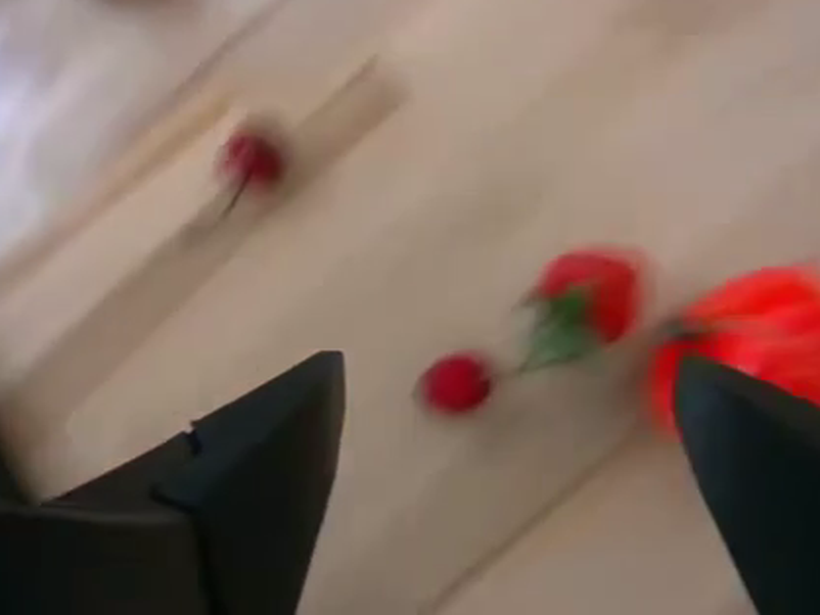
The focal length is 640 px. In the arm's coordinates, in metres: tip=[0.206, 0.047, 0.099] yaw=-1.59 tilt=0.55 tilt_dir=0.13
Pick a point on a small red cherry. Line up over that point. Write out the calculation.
Small red cherry: at (455, 386)
Where the gripper would land: (513, 388)
Error right in the picture: about -0.019 m
Error up in the picture: about 0.001 m
Picture right, in the arm's axes = (cos(yaw), sin(yaw)) = (cos(-1.59), sin(-1.59)) = (-0.019, -1.000)
Picture up, in the arm's axes = (-sin(yaw), cos(yaw)) = (1.000, -0.019)
Move = error right * picture right + error up * picture up = -0.019 * (-0.019, -1.000) + 0.001 * (1.000, -0.019) = (0.001, 0.019) m
Goal = tip + move = (0.206, 0.047) + (0.001, 0.019) = (0.207, 0.066) m
Distance to move = sqrt(0.001^2 + 0.019^2) = 0.019 m
Already lined up (within 0.02 m)? 0.019 < 0.02, so yes
